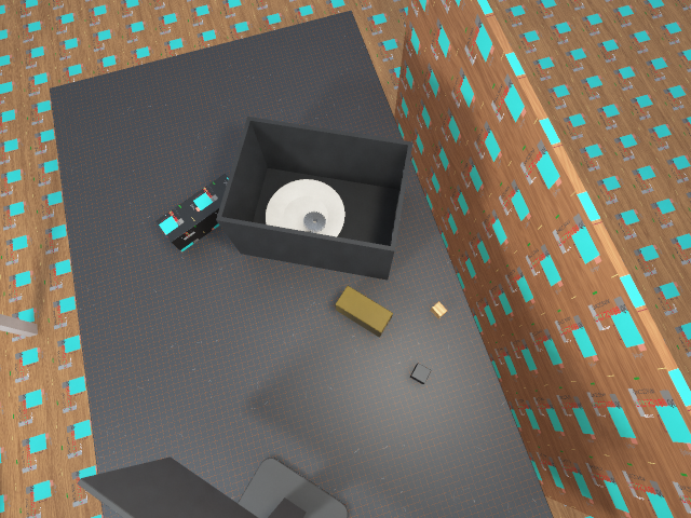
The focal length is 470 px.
> camera-to-plate at (305, 202) minus camera-to-block at (363, 311)? No need to be exact.
161 millimetres
> From where this photo was taken, how far away is the spot at (245, 209)? No need to be exact.
1142 millimetres
> how far away is the box at (194, 215) from the plate at (305, 202)
No need to be exact.
278 millimetres
> What's the camera's distance to the box at (194, 215)? No need to be exact.
1150 millimetres
> From the viewpoint of this shot, is the spot at (286, 221) under 570 millimetres away? (yes/no)
No
> I'm wondering how far the block at (363, 311) is from the spot at (245, 209). No need to be exact.
379 millimetres
> What's the depth of the spot at (456, 414) in this frame? No need to be exact.
1062 millimetres
